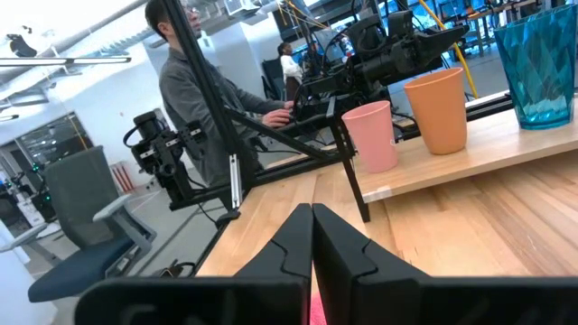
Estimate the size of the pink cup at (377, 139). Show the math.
Actual size ≈ 12.5 cm
Edge pixels: (364, 106), (389, 168)
Size in pixels = √((389 - 364)² + (168 - 106)²) = 67 px
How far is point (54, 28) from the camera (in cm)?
377.0
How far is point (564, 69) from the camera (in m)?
0.393
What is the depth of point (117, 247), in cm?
147.0
